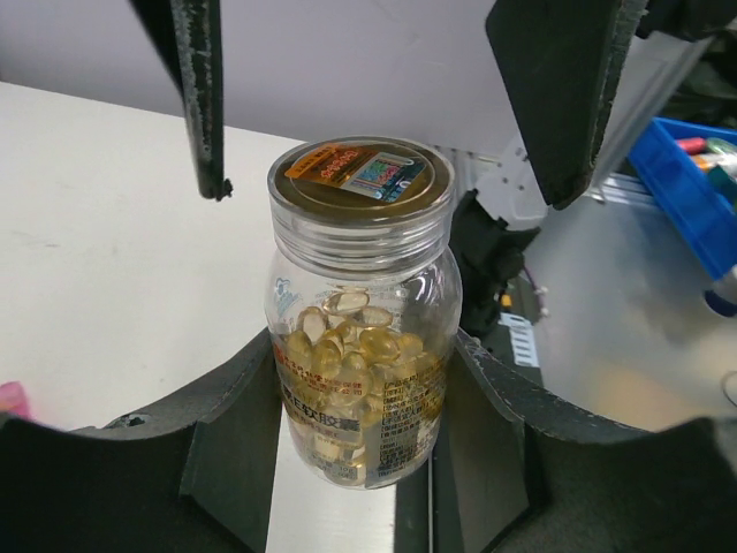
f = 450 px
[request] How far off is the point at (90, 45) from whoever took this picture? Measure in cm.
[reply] 67.6 cm
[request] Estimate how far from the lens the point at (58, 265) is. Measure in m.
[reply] 0.494 m
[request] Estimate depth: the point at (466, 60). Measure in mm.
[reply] 662 mm
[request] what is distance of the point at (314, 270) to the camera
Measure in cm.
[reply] 9.2 cm
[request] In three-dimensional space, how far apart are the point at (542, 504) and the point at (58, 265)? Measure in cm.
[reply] 57.1 cm
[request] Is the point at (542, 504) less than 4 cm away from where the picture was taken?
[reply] No
